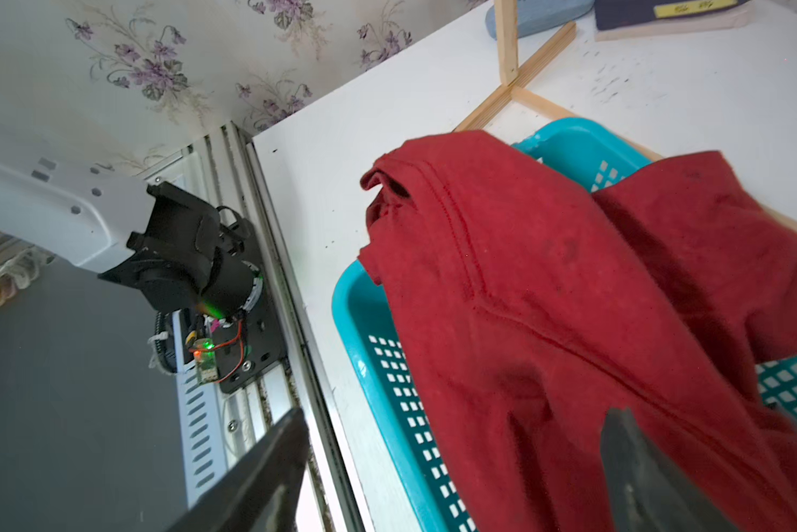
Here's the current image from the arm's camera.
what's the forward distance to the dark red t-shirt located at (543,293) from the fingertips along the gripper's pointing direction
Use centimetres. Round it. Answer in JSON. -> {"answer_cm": 8}
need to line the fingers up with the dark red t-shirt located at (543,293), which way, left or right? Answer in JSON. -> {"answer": "right"}
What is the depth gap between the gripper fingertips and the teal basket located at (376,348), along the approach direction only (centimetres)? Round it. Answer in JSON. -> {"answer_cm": 14}
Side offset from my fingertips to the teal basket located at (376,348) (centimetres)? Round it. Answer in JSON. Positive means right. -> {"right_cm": -6}
